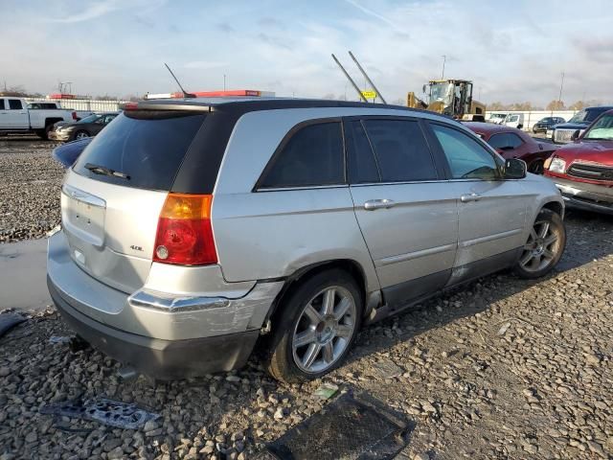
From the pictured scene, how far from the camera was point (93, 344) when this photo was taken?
274cm

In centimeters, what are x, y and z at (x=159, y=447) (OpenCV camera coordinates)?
(-74, 110, 248)

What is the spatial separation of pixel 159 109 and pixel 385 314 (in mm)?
1998

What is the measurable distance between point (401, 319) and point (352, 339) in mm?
855

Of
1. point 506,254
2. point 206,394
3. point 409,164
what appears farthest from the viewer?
point 506,254

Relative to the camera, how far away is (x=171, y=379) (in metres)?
2.62

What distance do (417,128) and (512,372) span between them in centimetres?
184

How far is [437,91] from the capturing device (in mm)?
24984

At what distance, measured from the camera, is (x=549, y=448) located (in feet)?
8.40

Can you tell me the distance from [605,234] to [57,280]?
275 inches

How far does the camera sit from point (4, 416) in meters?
2.68

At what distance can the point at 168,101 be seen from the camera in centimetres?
295

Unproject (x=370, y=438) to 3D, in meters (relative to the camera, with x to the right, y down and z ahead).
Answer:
(0.34, 1.10, 2.59)

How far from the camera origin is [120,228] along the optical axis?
100 inches

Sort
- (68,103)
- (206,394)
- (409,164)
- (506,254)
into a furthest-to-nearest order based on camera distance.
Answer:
(68,103)
(506,254)
(409,164)
(206,394)

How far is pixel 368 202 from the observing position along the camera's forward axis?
3066mm

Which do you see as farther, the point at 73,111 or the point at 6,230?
the point at 73,111

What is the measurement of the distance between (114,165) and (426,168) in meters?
2.16

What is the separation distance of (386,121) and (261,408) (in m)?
2.08

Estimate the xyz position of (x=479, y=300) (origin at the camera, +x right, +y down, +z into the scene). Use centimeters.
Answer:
(158, 65, 449)

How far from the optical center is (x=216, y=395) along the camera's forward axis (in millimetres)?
2930

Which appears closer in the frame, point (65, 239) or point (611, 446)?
point (611, 446)

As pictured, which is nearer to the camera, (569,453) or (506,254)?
(569,453)
